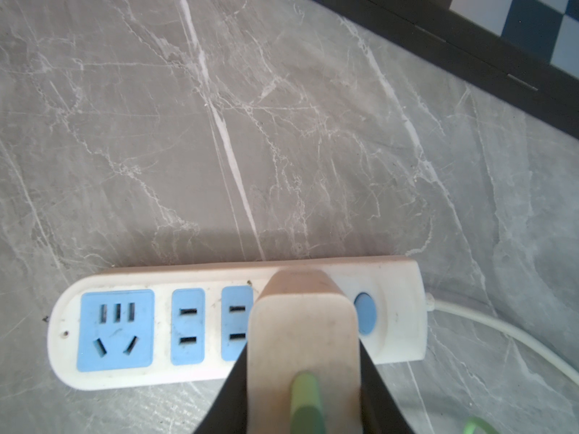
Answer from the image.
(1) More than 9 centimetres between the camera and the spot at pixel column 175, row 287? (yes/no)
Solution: Yes.
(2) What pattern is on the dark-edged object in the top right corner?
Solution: A checkered pattern
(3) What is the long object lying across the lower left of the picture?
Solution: A power strip
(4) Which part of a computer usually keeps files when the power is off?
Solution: The storage drive
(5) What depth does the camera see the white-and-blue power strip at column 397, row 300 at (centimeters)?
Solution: Roughly 12.8 centimetres.
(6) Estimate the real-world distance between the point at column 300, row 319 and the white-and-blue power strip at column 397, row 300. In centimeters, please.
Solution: They're about 8.2 centimetres apart.
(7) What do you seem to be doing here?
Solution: Working at a power strip, perhaps with a plug
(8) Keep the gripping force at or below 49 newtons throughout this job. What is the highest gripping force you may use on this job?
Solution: You may use at most 49 newtons.
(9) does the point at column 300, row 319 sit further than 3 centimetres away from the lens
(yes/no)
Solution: Yes.
